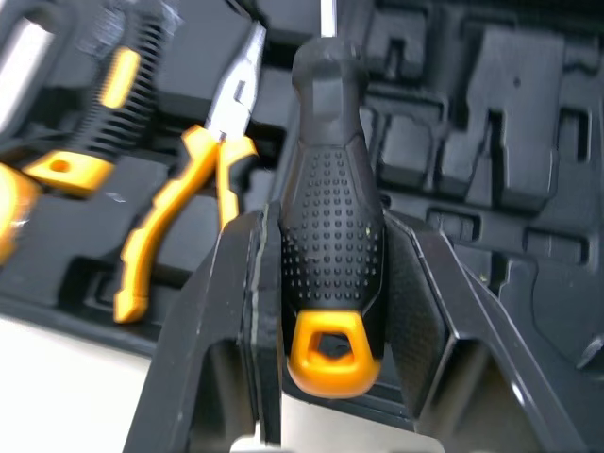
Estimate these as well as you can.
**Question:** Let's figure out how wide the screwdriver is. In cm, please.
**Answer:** 2.2 centimeters

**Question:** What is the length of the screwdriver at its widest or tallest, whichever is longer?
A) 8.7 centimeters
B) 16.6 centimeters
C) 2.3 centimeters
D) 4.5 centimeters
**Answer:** A

